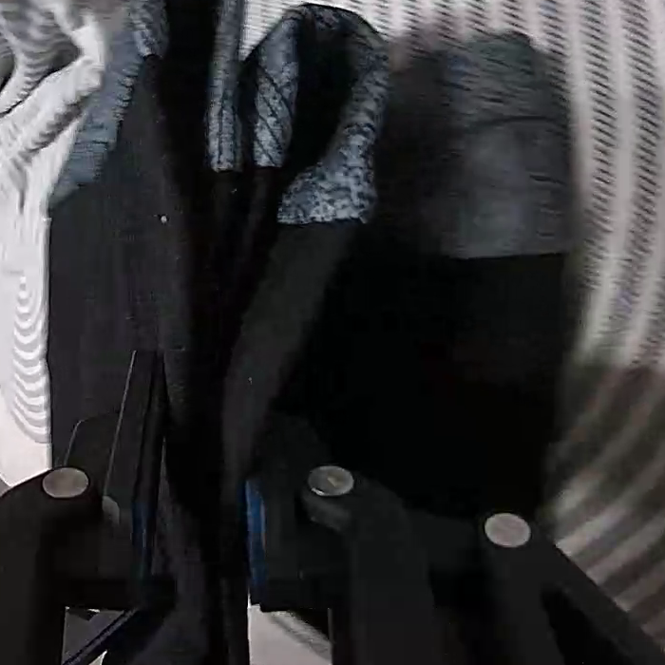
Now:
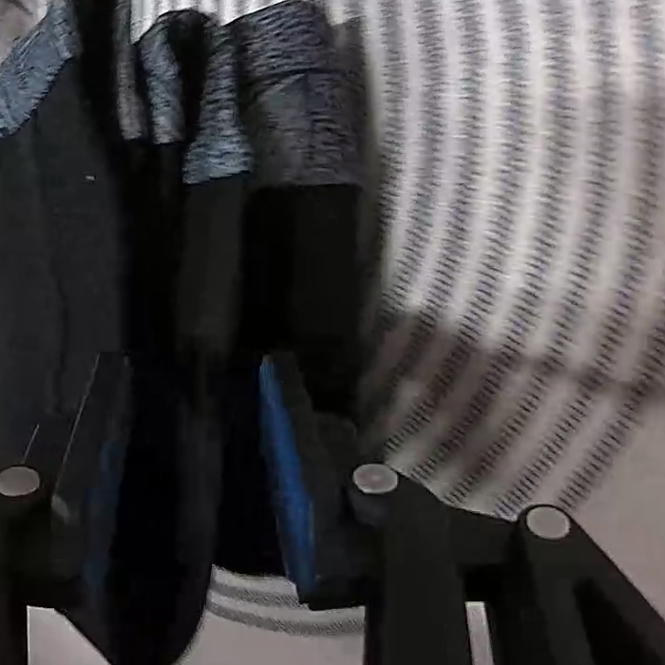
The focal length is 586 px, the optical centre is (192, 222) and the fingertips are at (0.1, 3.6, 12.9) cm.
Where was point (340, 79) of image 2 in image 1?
[556, 127]
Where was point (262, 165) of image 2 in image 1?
[478, 229]
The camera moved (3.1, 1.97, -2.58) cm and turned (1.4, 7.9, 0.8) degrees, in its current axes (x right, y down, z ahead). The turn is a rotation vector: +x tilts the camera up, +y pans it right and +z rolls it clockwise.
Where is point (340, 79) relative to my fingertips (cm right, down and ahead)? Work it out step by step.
Same point in image 1: (556, 127)
Lens distortion: too large to triangulate
Estimated depth: about 16.6 cm
Right of the camera: about 4.4 cm
Down from the camera: about -4.2 cm
From the fingertips = (right, down, depth) - fingertips = (4.4, -4.2, 16.6) - (0.1, 3.6, 12.9) = (4.3, -7.8, 3.7) cm
If I closed now, would that point be between the fingertips? no
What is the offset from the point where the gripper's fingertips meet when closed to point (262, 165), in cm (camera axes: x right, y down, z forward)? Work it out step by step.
Same point in image 1: (478, 229)
Lens distortion: too large to triangulate
Estimated depth: about 15.8 cm
Right of the camera = (x - centre x) * depth / focal length = (262 - 192) * 15.8 / 586 = 1.9 cm
Down from the camera = (y - centre y) * depth / focal length = (165 - 222) * 15.8 / 586 = -1.5 cm
From the fingertips = (right, down, depth) - fingertips = (1.9, -1.5, 15.8) - (0.1, 3.6, 12.9) = (1.8, -5.1, 2.9) cm
If I closed now, would that point be between the fingertips? no
